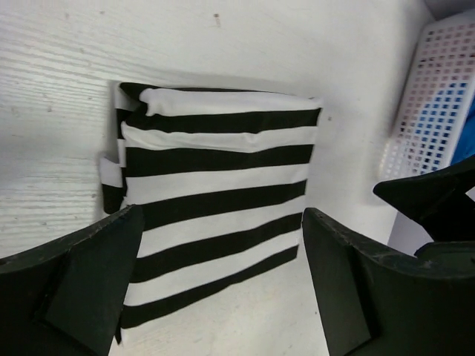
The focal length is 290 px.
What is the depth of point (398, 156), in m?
0.49
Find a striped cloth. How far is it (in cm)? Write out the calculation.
Location: (213, 165)
Endpoints: (198, 300), (213, 89)
Size in the image = sqrt((213 - 198)^2 + (300 - 89)^2) = 212 px
True size: about 17.2 cm
Depth = focal length * true size / size in the image = 290 * 17.2 / 212 = 23.5 cm
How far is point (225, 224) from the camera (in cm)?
25.7
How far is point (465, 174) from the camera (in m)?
0.27
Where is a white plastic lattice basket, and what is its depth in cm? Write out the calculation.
Location: (439, 90)
Endpoints: (405, 87), (469, 107)
Size in the image = sqrt((469 - 405)^2 + (107 - 87)^2) = 67 px
True size: about 10.3 cm
Depth = focal length * true size / size in the image = 290 * 10.3 / 67 = 44.6 cm
